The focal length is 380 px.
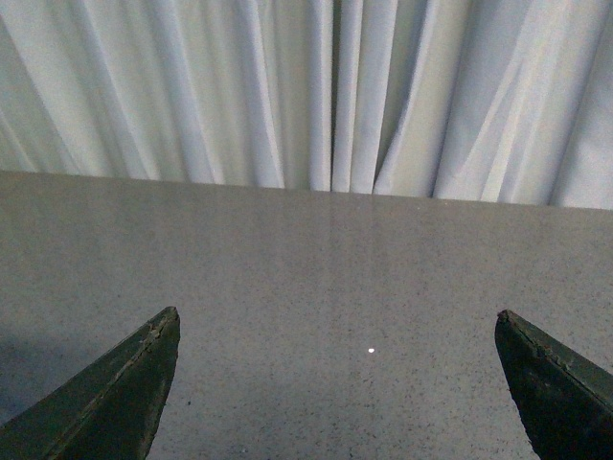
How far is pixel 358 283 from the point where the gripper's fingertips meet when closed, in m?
0.382

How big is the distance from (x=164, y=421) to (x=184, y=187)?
48.6 cm

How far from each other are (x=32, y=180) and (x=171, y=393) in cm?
65.8

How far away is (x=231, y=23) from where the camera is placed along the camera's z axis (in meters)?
0.576

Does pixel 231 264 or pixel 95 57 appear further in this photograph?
pixel 95 57

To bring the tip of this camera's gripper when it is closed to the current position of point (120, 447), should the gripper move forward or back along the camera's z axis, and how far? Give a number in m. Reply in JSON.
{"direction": "back", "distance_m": 0.027}

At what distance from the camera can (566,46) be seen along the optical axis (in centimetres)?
49.8

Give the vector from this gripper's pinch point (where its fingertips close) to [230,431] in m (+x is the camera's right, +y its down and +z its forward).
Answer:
(-0.072, 0.143, 0.218)

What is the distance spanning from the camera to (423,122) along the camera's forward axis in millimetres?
589

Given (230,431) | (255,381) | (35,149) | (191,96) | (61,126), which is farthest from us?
(35,149)

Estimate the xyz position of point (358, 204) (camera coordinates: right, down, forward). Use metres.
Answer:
(0.088, -0.051, 0.652)

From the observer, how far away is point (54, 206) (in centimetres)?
67.3

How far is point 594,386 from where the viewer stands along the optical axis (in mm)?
70

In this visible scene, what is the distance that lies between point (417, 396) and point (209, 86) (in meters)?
0.566

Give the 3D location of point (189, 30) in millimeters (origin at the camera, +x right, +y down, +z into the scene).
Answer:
(-184, -319, 591)

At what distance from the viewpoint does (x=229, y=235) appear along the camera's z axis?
58.0 centimetres

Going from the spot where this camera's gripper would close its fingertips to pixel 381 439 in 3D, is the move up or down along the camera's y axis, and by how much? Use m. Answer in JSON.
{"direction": "down", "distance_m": 0.145}

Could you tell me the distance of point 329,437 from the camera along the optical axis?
0.312 m

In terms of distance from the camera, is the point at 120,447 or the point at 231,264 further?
the point at 231,264

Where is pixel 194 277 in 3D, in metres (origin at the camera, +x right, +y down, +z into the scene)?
(-0.145, 0.056, 0.495)

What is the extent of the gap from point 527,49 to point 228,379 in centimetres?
52.5

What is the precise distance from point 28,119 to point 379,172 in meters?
0.703

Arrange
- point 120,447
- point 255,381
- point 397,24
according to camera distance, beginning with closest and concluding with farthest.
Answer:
point 120,447
point 255,381
point 397,24

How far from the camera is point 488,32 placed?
1.587 ft

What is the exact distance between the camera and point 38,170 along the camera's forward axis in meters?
0.823

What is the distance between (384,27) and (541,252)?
0.370 meters
